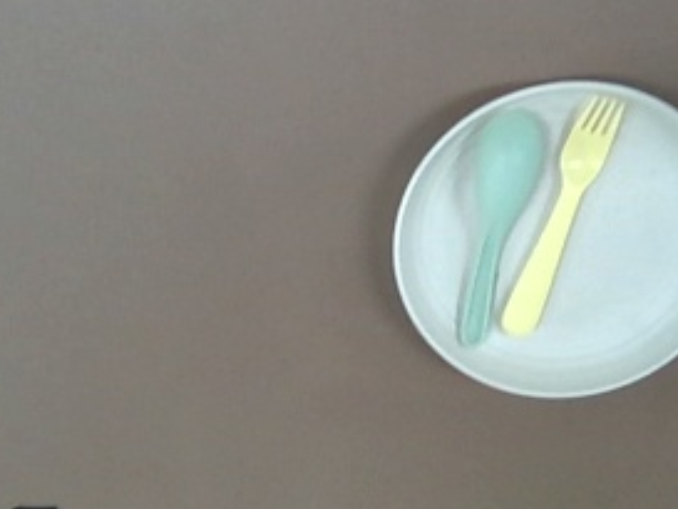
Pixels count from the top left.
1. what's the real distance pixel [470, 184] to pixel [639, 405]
roughly 19.2 cm
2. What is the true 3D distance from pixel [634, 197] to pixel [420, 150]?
roughly 12.9 cm
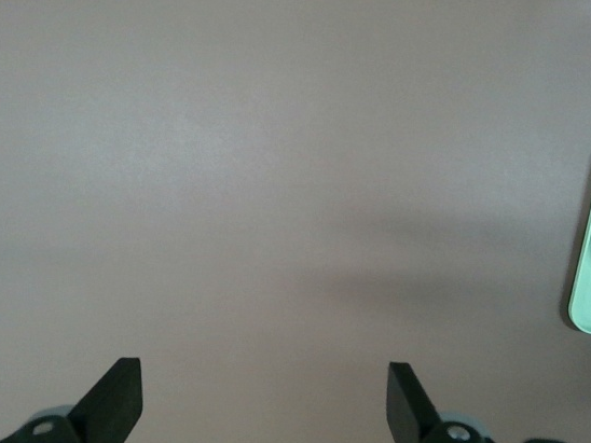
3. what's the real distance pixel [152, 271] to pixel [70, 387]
roughly 21.2 cm
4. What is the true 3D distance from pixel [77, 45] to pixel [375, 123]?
roughly 40.6 cm
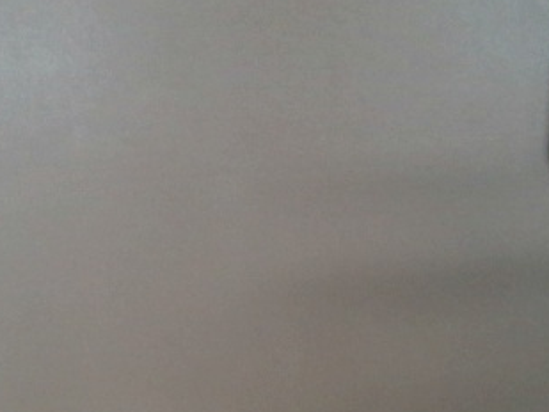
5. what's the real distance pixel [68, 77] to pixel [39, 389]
roughly 29.3 cm
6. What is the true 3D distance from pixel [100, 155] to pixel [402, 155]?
roughly 26.9 cm
